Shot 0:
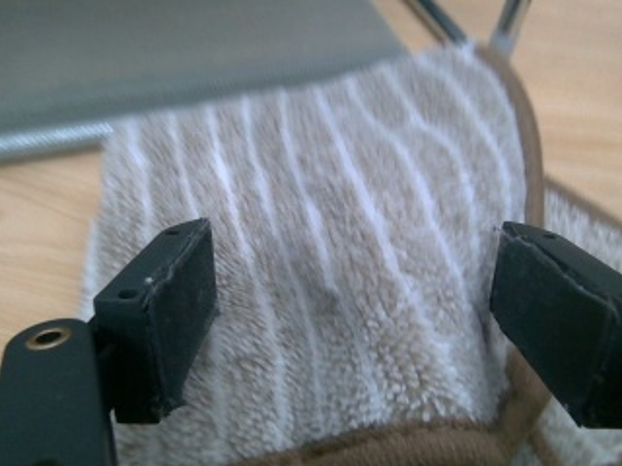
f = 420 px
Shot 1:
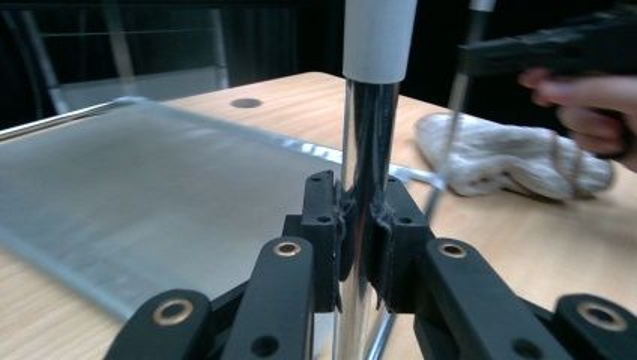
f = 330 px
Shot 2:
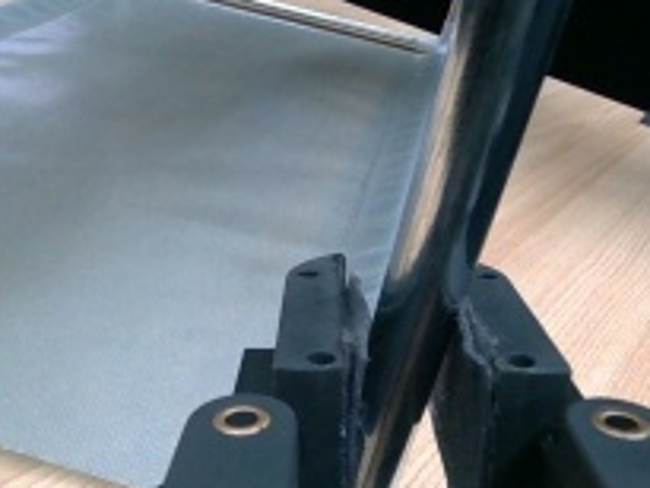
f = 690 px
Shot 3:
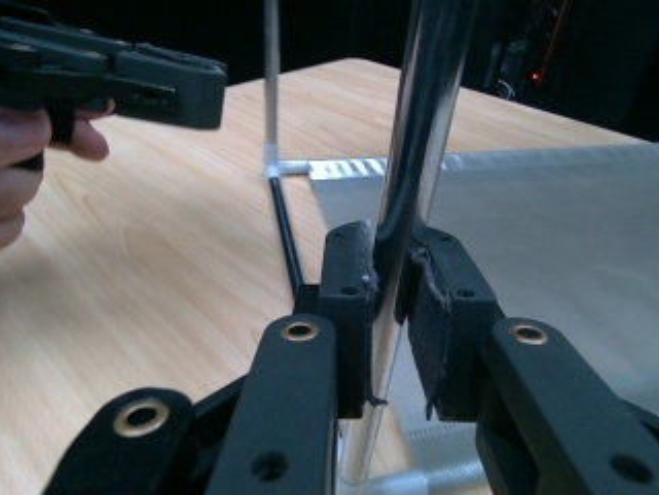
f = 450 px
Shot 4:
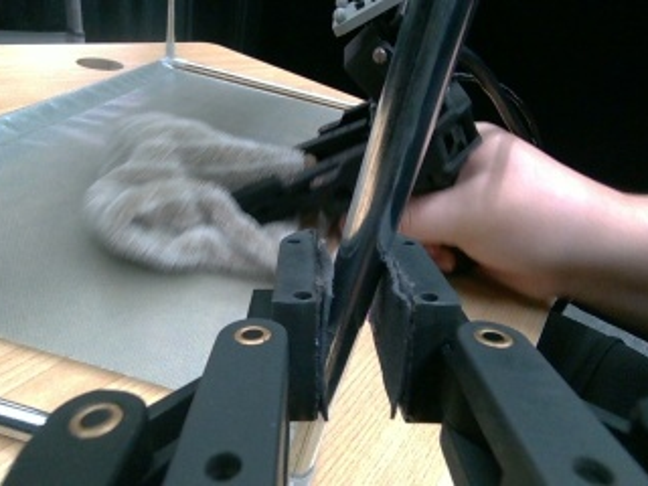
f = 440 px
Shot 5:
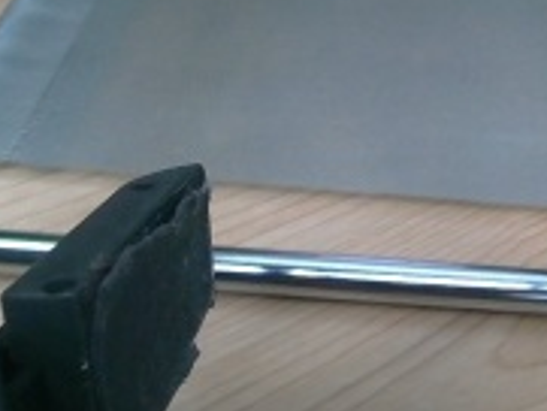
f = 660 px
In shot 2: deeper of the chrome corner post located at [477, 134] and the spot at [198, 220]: the spot at [198, 220]
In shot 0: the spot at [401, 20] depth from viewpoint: 23 cm
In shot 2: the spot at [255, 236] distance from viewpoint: 27 cm
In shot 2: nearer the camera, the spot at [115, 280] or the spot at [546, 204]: the spot at [115, 280]
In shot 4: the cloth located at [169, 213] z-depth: 23 cm
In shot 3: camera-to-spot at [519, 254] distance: 29 cm
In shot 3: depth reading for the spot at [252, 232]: 30 cm
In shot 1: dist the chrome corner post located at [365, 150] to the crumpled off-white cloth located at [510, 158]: 32 cm
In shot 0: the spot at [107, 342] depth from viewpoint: 7 cm
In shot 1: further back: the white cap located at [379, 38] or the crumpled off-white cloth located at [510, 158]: the crumpled off-white cloth
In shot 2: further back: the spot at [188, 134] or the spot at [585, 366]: the spot at [188, 134]
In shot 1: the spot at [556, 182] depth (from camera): 32 cm
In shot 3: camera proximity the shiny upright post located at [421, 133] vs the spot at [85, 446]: the spot at [85, 446]
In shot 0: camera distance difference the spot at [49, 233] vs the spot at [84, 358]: 8 cm
